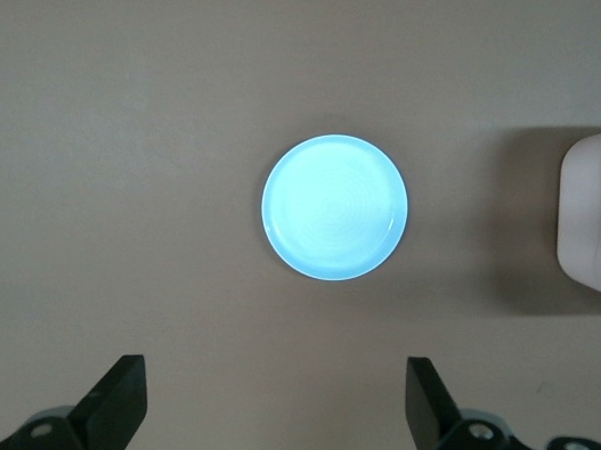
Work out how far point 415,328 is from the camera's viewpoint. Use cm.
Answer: 60.4 cm
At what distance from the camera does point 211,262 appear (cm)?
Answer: 58.1 cm
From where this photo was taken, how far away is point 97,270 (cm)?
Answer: 57.5 cm
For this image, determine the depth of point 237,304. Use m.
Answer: 0.589 m
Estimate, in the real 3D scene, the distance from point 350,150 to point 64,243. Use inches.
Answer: 15.2 in
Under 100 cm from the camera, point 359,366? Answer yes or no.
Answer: Yes
